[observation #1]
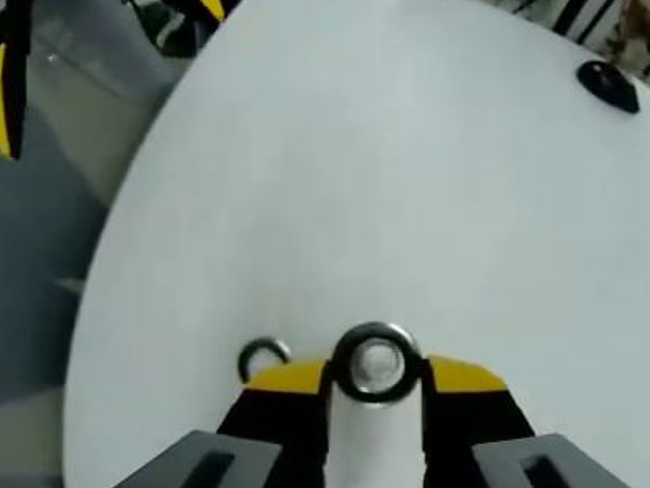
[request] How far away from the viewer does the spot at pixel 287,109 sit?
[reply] 252 millimetres
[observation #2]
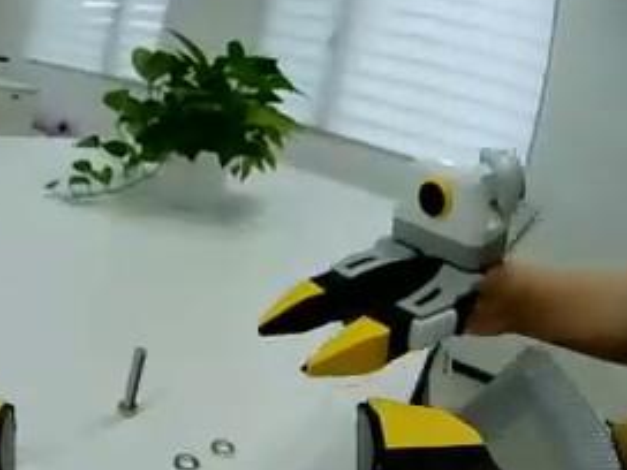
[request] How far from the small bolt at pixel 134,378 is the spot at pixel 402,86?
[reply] 2622 millimetres
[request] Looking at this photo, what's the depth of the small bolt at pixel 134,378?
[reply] 354 millimetres
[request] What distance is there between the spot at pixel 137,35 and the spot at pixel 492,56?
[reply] 2580 millimetres
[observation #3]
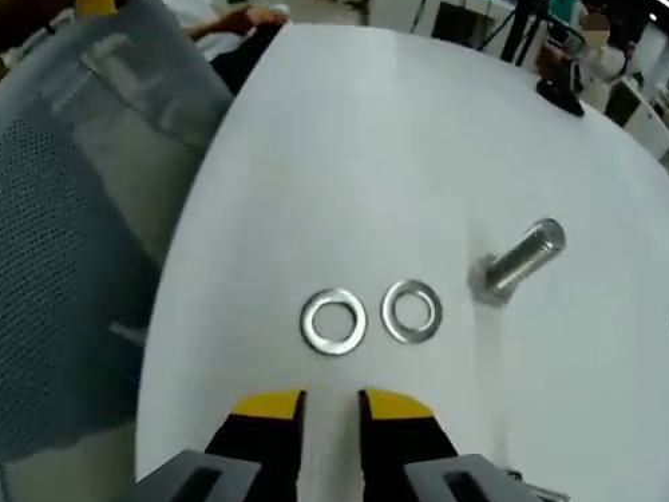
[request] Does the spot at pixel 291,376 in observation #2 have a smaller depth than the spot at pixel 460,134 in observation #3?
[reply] nope
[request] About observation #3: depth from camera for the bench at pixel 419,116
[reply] 237 millimetres
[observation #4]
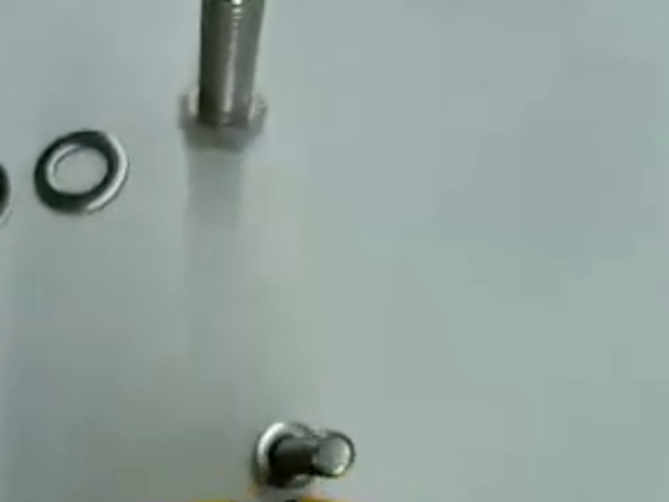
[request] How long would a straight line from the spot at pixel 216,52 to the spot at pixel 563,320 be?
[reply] 167 millimetres
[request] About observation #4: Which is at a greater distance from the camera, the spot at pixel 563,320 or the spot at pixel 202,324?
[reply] the spot at pixel 563,320
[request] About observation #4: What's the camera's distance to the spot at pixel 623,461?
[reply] 171 millimetres
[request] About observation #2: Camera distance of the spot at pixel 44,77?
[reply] 3682 millimetres
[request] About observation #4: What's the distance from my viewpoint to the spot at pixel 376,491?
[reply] 143 millimetres
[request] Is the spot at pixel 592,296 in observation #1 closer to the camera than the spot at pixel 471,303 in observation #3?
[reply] nope
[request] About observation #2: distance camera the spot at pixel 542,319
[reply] 354 millimetres
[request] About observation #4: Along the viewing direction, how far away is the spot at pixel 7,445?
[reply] 117 millimetres
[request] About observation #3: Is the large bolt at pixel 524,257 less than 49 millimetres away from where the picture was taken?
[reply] nope
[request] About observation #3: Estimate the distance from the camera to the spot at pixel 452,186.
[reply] 197 millimetres
